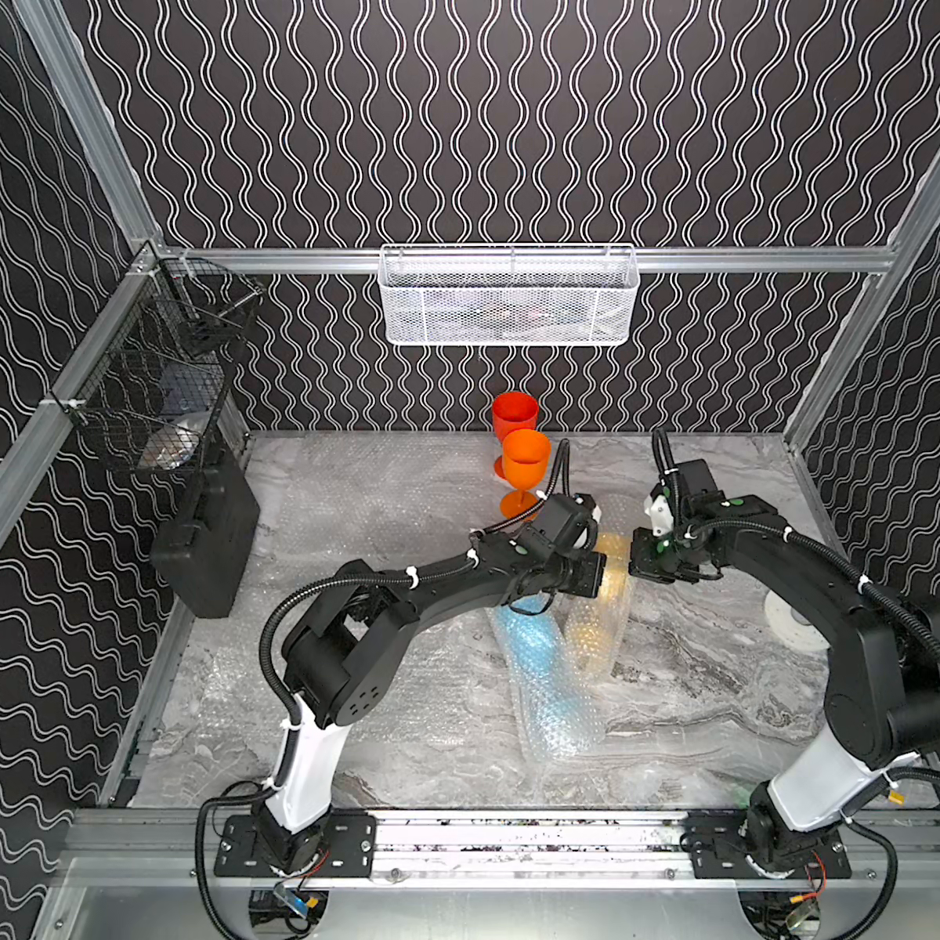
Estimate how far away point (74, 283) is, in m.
0.782
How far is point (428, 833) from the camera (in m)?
0.781
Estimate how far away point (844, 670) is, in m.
0.489
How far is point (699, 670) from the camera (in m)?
0.914
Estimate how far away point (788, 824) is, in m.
0.641
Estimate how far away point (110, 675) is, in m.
0.865
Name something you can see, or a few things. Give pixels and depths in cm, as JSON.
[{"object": "bubble wrapped orange glass", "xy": [458, 705], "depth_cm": 87.8}, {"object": "red plastic wine glass", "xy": [516, 410], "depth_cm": 108.4}, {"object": "black speaker box", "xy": [203, 554], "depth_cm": 83.0}, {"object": "white wire mesh basket", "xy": [482, 288], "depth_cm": 61.0}, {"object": "black wire mesh basket", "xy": [152, 394], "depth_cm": 95.5}, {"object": "aluminium frame corner post", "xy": [119, 174], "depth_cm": 83.0}]
